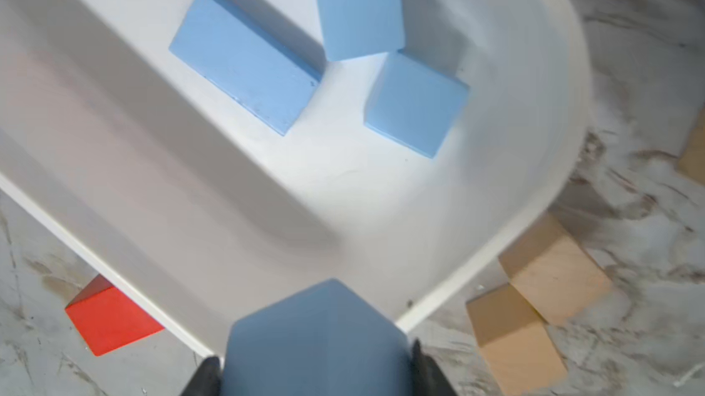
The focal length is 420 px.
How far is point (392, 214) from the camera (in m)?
0.195
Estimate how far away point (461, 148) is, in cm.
18.2
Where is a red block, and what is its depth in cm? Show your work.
Location: (112, 322)
Edge pixels: (80, 291), (130, 343)
Span in the image = √((130 - 80)² + (343 - 291)²) = 72 px
Physical span ≈ 3.4 cm
Depth = focal length · physical span / span in the image = 420 · 3.4 / 72 = 19.8 cm
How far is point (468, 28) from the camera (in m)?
0.175
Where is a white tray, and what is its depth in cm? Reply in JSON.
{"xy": [4, 7], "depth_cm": 18.5}
